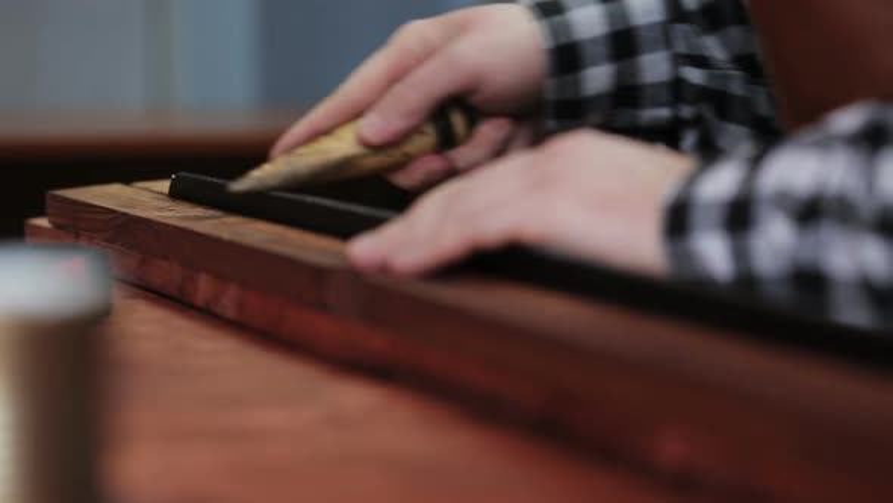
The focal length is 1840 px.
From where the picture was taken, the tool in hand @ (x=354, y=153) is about 834 mm away.
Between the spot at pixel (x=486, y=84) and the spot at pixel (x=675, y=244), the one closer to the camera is the spot at pixel (x=675, y=244).
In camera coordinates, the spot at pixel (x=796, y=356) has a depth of 601 mm.
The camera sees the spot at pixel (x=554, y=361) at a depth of 615 mm.
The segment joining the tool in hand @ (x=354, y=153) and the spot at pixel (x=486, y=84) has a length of 90 mm.
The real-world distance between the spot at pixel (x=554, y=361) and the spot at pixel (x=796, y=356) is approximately 79 mm.
